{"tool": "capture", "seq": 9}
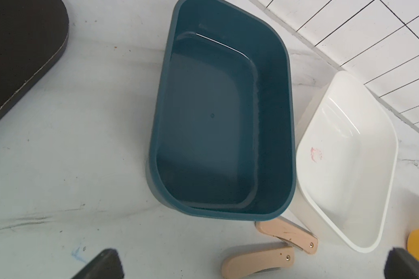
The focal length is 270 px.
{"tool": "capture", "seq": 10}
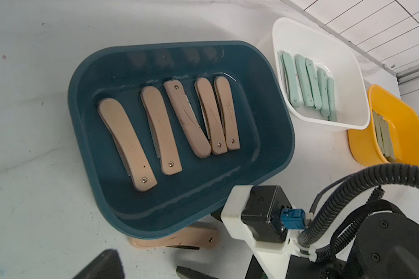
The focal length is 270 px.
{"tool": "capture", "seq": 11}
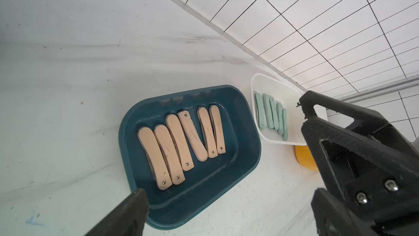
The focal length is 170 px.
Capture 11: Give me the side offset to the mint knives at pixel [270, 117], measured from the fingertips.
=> Right by 131 mm
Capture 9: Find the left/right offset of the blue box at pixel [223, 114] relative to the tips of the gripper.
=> Left by 30 mm
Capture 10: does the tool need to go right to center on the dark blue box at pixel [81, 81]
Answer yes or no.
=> No
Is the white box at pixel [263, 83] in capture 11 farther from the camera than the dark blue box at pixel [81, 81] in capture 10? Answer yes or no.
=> Yes
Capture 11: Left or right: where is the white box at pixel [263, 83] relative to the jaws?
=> Right
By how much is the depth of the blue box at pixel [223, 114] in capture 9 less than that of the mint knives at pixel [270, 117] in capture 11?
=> 139 mm
